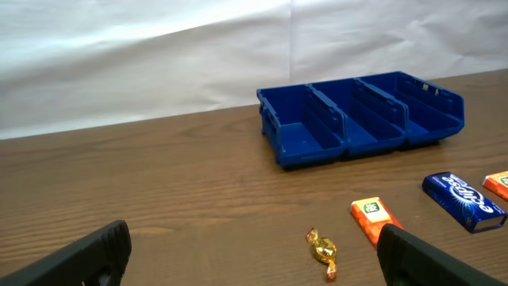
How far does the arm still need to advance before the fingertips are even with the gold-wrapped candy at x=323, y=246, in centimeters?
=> 12.8
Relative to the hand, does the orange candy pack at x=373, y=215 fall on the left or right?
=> right
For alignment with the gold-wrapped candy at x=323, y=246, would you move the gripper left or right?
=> right
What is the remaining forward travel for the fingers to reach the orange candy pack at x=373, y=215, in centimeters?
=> 16.5
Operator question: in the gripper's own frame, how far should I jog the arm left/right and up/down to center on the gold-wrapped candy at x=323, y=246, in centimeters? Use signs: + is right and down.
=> [7.1, 14.4]
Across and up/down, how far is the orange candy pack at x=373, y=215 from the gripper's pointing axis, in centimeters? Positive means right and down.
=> [13.3, 13.1]
